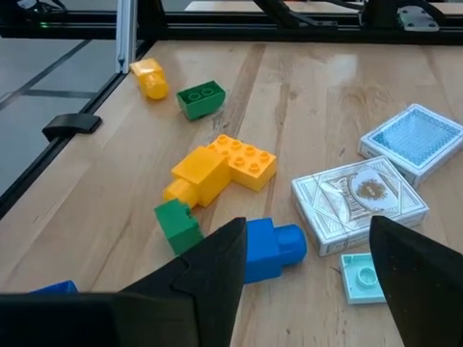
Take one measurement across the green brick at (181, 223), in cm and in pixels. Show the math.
Actual size ≈ 2.3 cm
Endpoints: (164, 233), (193, 217)
Size in the image = √((193 − 164)² + (233 − 217)²) = 33 px
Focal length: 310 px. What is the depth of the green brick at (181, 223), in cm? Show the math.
Distance from the camera = focal length × actual size / size in the image = 310 × 2.3 / 33 = 21.6 cm
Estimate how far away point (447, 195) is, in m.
0.269
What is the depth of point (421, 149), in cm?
28.2
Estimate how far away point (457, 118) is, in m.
0.342
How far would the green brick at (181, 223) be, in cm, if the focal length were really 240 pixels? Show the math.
Distance from the camera = focal length × actual size / size in the image = 240 × 2.3 / 33 = 16.7 cm
